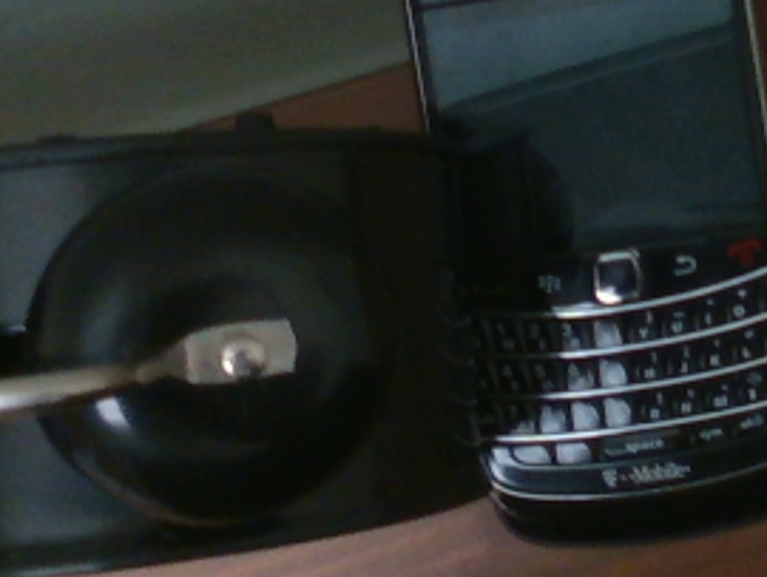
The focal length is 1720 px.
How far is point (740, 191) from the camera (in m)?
0.281
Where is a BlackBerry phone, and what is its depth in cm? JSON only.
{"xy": [583, 29], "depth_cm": 28.2}
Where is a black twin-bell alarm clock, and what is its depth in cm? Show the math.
Position in the image: (58, 356)
Edges: (65, 143), (110, 567)
Span in the image = √((110 - 65)² + (567 - 143)²) = 426 px
Actual span ≈ 5.0 cm
Depth = focal length · actual span / span in the image = 1720 · 5.0 / 426 = 20.2 cm
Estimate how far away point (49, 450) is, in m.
0.201
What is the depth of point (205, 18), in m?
0.356
